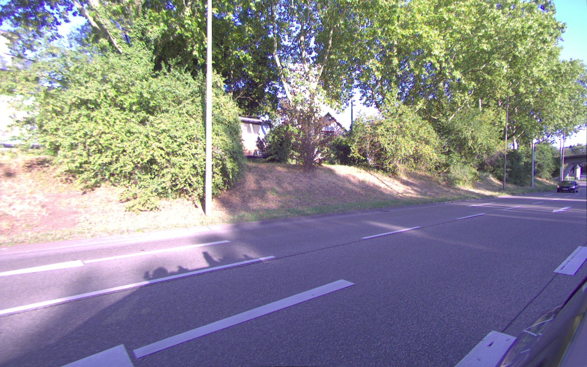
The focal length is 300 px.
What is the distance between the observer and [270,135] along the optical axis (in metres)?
22.8

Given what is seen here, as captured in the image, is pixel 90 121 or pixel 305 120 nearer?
pixel 90 121

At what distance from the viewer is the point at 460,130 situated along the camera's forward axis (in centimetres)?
3036

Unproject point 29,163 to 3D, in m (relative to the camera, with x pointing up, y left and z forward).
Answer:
(0.60, 9.86, 11.49)

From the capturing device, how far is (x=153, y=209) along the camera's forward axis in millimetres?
10585

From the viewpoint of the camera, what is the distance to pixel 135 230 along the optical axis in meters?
7.96

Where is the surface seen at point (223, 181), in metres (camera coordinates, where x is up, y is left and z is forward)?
(-0.05, 2.93, 13.47)

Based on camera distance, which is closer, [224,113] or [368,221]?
[368,221]

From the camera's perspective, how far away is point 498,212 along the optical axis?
1350cm

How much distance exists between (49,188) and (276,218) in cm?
775

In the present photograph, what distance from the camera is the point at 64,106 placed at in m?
9.86

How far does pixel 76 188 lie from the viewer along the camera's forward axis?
1065 centimetres

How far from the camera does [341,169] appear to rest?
22.3 meters

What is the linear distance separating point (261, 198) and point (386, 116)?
52.2 feet

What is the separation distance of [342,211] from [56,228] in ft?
32.2

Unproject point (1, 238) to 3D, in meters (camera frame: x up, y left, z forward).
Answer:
(-1.27, 6.51, 6.84)

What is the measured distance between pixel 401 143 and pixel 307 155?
7.87 meters

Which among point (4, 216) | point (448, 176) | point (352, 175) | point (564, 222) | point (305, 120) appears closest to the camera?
point (4, 216)

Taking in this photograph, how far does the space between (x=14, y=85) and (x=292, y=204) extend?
1047 cm

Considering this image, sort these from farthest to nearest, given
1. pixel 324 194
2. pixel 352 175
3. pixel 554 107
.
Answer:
pixel 554 107 > pixel 352 175 > pixel 324 194

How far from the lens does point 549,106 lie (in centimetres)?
3984

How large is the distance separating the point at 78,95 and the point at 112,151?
192cm
